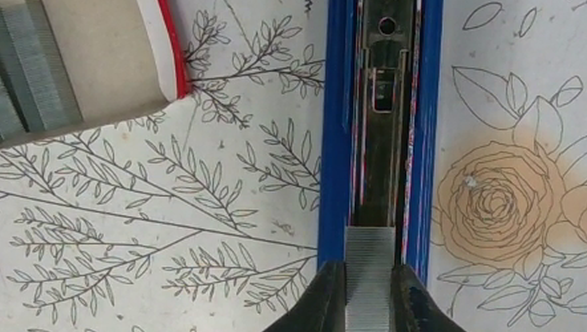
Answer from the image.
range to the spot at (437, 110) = 6.5 inches
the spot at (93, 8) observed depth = 6.9 inches
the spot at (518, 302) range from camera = 7.1 inches
